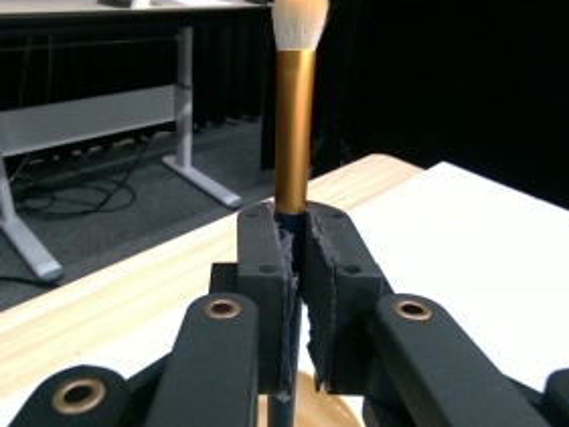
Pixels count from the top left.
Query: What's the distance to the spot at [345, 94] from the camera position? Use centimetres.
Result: 148 cm
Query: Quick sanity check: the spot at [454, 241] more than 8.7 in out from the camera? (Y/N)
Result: Y
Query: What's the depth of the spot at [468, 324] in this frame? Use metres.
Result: 0.36 m
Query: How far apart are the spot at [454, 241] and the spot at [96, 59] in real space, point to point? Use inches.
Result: 61 in
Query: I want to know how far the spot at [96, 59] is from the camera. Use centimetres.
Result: 159 cm
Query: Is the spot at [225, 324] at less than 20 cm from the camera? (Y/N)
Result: Y
